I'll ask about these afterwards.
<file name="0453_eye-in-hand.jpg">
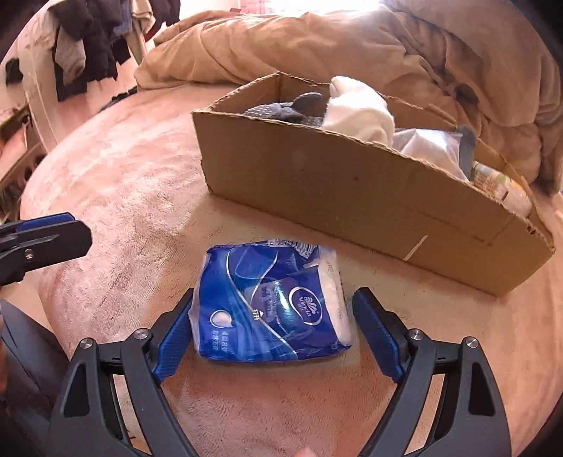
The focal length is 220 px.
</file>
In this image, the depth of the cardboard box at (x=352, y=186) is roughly 9.5 cm.
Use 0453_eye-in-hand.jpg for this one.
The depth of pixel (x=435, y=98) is 22.9 cm.
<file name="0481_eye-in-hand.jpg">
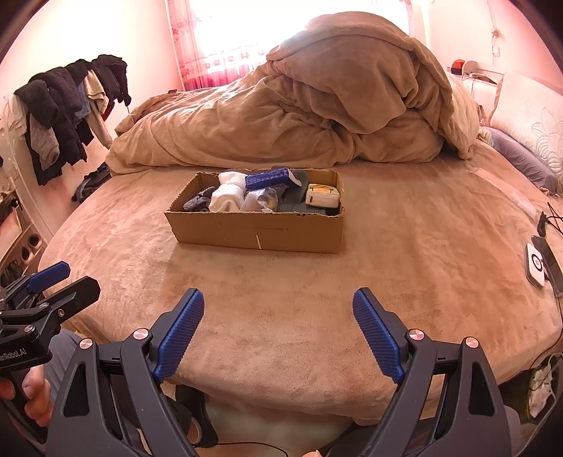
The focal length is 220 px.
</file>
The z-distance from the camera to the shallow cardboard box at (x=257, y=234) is 28.4 cm.
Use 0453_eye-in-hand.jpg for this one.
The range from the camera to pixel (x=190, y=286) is 11.4 cm.
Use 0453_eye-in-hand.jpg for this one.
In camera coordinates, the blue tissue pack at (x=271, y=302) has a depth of 9.0 cm.
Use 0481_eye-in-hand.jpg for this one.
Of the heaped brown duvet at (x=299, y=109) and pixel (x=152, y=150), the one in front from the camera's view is the heaped brown duvet at (x=299, y=109).
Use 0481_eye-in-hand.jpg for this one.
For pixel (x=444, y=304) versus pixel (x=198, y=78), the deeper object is pixel (x=198, y=78).
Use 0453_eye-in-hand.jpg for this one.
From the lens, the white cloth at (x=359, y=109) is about 9.1 cm away.
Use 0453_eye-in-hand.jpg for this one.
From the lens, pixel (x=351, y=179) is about 9.2 cm away.
